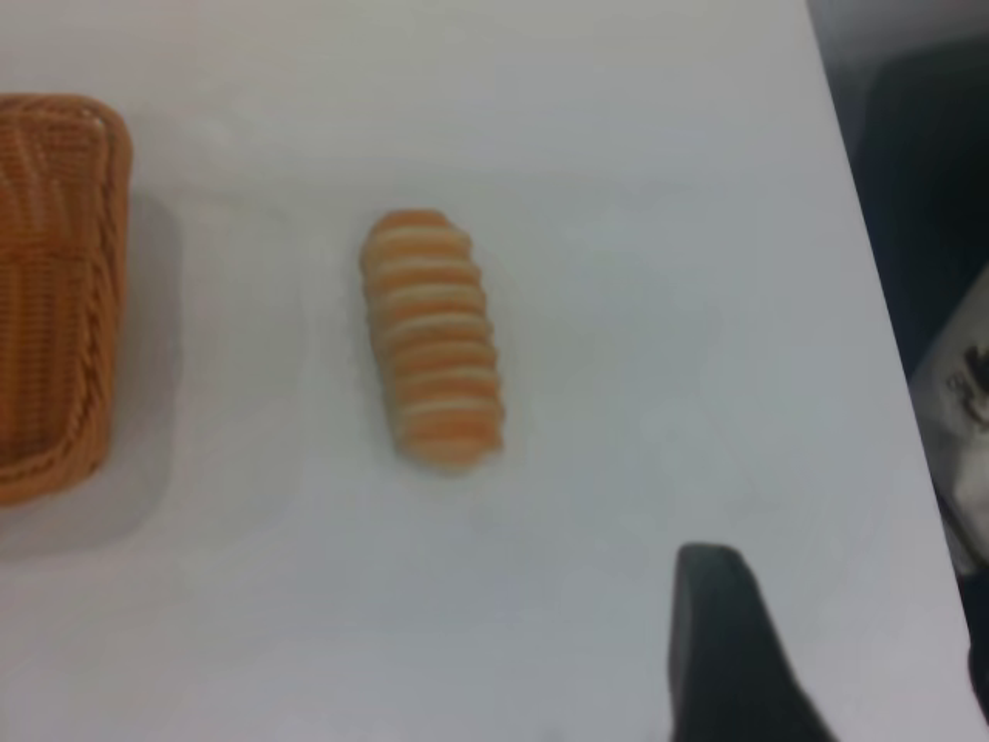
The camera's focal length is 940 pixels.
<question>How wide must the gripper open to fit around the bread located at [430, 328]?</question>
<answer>About 6.0 cm</answer>
